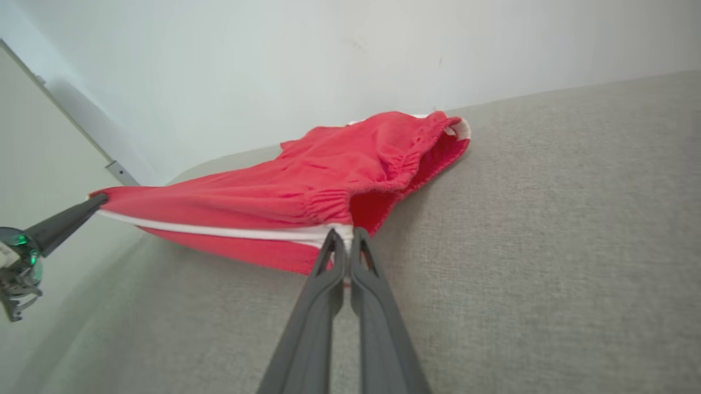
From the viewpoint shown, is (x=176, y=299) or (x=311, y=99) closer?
(x=176, y=299)

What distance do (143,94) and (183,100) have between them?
157 millimetres

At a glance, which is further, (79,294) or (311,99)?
(311,99)

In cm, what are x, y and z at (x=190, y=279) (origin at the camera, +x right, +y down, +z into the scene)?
(-13.1, 7.0, 22.1)

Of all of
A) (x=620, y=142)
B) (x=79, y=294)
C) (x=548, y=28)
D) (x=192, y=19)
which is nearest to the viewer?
(x=620, y=142)

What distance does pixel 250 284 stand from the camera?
0.632ft

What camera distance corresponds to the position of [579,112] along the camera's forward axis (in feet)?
0.749

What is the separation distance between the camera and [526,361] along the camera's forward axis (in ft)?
0.347

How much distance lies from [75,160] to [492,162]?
1268 mm

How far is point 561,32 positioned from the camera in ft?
1.438

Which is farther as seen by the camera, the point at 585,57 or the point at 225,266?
the point at 585,57

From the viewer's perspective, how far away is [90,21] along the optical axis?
707 millimetres

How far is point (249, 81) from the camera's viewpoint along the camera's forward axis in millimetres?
689

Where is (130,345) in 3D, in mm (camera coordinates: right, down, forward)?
(-163, 112, 194)

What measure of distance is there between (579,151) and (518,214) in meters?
0.081

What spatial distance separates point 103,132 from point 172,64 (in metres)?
0.579

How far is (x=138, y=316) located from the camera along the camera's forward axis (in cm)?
21.4

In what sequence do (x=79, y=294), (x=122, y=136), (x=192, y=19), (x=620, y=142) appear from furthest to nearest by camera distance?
1. (x=122, y=136)
2. (x=192, y=19)
3. (x=79, y=294)
4. (x=620, y=142)

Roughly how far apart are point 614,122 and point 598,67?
38.3 centimetres

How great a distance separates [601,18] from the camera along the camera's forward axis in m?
0.409

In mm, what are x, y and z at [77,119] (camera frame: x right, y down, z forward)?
(-1057, -301, 1003)

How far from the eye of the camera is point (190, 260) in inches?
9.44

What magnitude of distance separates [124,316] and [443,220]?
0.271m
